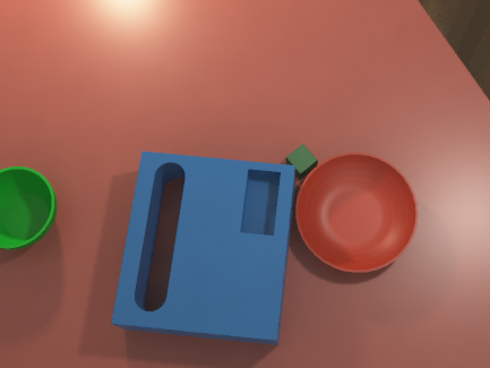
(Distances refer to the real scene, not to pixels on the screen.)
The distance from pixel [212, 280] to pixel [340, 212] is 198 millimeters.
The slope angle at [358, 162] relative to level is 48 deg.
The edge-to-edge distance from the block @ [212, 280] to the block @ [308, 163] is 6 millimeters.
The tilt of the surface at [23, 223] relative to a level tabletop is 0 deg.
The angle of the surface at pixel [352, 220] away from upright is 90 deg.
